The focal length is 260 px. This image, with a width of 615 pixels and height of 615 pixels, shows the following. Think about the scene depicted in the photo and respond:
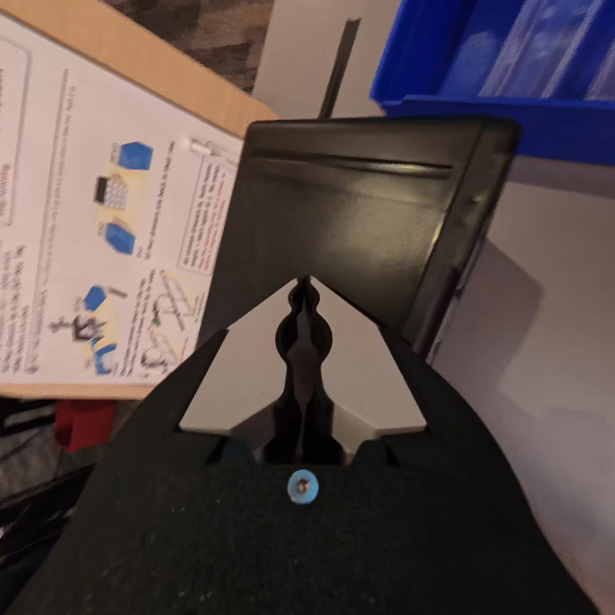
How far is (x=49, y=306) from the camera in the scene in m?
0.234

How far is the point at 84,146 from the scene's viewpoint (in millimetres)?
210

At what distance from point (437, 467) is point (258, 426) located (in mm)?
43

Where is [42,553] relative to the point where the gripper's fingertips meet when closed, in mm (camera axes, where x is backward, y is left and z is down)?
(-652, 826, 780)

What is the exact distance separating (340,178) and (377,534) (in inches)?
5.90

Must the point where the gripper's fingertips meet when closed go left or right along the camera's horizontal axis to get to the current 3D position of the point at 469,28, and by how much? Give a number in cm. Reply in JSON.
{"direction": "right", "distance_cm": 18.3}

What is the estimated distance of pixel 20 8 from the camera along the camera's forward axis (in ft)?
0.576

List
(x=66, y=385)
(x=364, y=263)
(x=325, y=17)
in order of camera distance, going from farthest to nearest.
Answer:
1. (x=325, y=17)
2. (x=66, y=385)
3. (x=364, y=263)

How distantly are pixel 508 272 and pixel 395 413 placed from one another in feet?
0.959

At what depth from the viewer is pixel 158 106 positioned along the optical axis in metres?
0.222

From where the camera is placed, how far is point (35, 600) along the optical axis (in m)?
0.040

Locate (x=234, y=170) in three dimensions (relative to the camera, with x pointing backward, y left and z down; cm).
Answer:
(-26.0, 7.4, -13.8)

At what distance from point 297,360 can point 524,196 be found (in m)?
0.298

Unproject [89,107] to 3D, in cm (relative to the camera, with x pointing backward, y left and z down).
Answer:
(-20.4, 17.2, -15.9)

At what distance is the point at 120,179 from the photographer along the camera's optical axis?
8.93 inches

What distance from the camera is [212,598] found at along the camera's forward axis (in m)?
0.038

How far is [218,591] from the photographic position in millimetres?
38

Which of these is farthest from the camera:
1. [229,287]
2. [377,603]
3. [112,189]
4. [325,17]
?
[325,17]

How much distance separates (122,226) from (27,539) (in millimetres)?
1275

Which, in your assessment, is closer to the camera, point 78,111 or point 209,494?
point 209,494

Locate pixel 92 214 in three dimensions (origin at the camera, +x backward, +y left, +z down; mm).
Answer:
(-226, 189, -81)

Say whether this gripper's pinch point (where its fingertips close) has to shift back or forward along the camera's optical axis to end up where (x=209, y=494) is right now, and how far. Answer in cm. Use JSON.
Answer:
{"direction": "back", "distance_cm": 10.4}

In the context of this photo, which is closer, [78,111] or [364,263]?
[364,263]

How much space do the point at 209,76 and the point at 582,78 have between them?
0.350 metres

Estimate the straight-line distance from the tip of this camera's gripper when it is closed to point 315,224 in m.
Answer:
0.035

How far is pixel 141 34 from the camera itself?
0.204 metres

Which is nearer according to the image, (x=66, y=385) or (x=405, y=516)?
(x=405, y=516)
